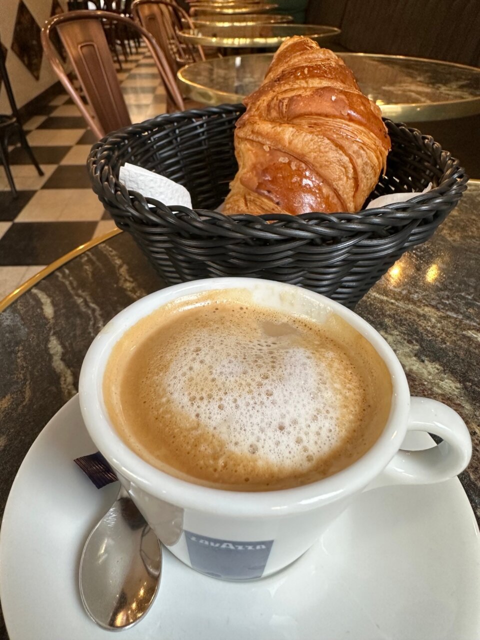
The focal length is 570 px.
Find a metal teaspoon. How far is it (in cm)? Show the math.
Location: (120, 567)
Edges: (114, 628), (124, 489)
Size in the image = √((124 - 114)² + (628 - 489)²) = 139 px
Physical size ≈ 4.9 cm
Distance = focal length × physical size / size in the image = 570 × 4.9 / 139 = 20.1 cm
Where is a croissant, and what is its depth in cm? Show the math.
Location: (307, 138)
Edges: (285, 212), (331, 51)
Size in the image = √((331 - 285)² + (212 - 51)²) = 167 px
Physical size ≈ 9.8 cm
Distance = focal length × physical size / size in the image = 570 × 9.8 / 167 = 33.4 cm
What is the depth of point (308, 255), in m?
0.24
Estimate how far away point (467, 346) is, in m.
0.30
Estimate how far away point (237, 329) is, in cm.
21.7
